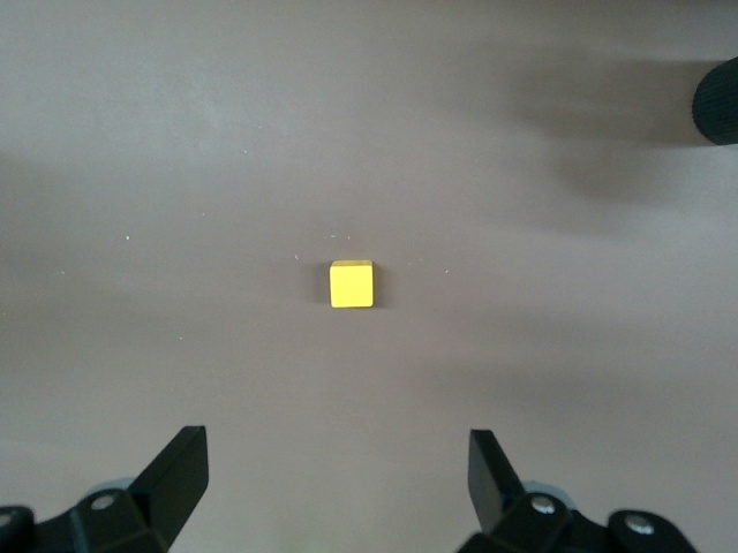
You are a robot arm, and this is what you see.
the yellow block, width
A rough figure will do.
=> 50 mm
